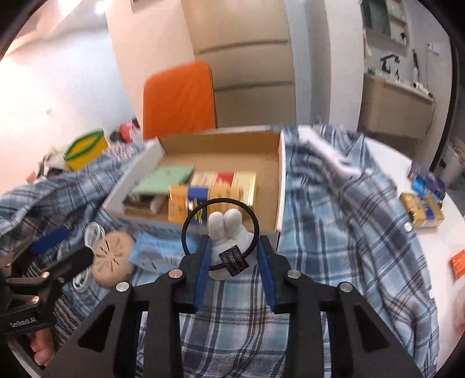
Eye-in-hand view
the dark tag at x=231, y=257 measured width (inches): 0.5
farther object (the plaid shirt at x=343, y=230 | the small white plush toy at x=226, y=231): plaid shirt
